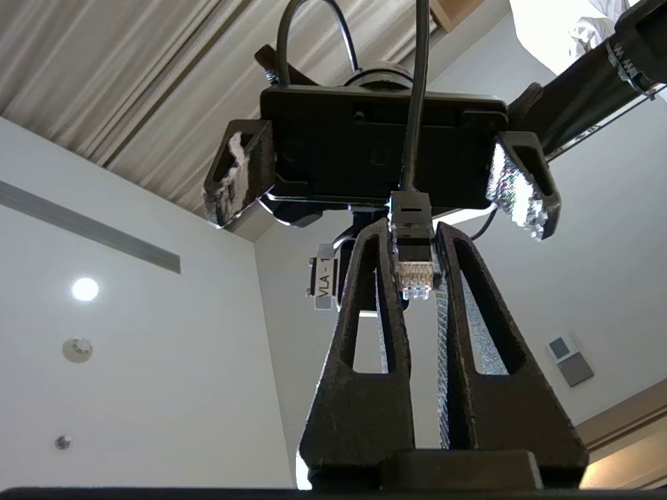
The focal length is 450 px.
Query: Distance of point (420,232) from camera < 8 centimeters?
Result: no
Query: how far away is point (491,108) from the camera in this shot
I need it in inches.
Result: 8.7 inches
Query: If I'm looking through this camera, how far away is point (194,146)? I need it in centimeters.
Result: 231.8 centimeters
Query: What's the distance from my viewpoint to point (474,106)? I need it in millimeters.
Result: 220 millimeters
